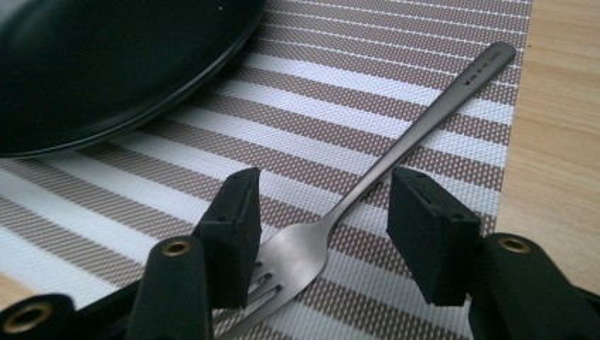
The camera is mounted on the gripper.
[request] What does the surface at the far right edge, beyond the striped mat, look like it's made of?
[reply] It looks like light-colored wood or a wood-effect material.
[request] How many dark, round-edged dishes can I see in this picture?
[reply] There is one dark dish, partly visible at the upper left.
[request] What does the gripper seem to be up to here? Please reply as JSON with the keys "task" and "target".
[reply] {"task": "reaching to pick up or having just set down", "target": "fork"}
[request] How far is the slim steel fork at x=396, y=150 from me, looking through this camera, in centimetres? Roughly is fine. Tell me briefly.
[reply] The slim steel fork at x=396, y=150 sits about 13 cm away.
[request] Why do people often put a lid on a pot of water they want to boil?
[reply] To trap heat so it boils faster
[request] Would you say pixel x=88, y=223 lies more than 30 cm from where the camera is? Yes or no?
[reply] No
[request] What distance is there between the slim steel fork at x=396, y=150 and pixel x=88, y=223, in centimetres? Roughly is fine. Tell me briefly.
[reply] ~14 cm
